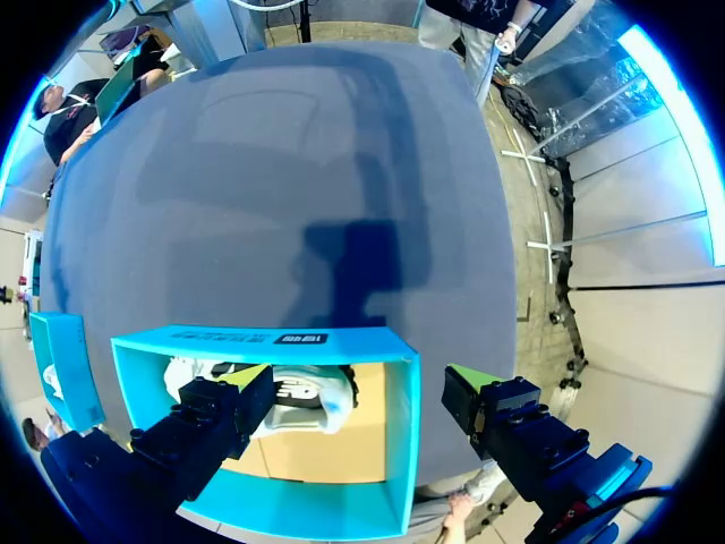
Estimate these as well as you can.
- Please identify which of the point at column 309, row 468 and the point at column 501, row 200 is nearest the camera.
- the point at column 309, row 468
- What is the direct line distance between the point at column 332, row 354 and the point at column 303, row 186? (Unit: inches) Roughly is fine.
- 10 inches
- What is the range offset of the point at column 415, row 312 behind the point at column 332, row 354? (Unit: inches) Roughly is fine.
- 6 inches
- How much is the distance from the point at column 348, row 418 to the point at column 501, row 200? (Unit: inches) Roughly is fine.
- 18 inches
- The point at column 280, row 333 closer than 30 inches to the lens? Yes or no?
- yes
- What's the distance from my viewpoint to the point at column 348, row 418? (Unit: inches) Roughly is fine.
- 13 inches
